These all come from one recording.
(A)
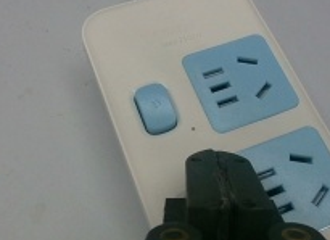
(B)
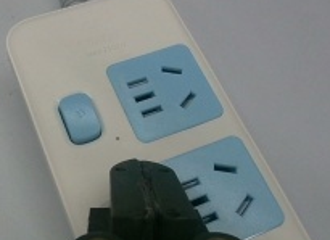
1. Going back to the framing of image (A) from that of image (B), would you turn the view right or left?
left
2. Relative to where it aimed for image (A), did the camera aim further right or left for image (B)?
right
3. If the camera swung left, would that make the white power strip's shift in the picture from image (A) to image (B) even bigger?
no
